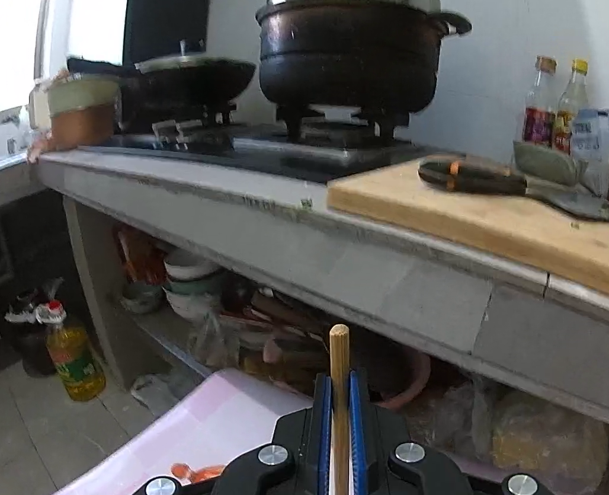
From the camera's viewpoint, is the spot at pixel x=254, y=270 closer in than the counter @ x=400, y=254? no
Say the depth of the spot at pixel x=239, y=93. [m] around 0.764 meters
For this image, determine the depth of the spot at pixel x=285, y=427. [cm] around 9.0 centimeters
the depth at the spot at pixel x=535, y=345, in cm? around 18.7 centimeters
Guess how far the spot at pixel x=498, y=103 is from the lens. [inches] around 24.1 inches
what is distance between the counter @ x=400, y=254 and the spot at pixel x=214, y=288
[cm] around 60.2 centimeters
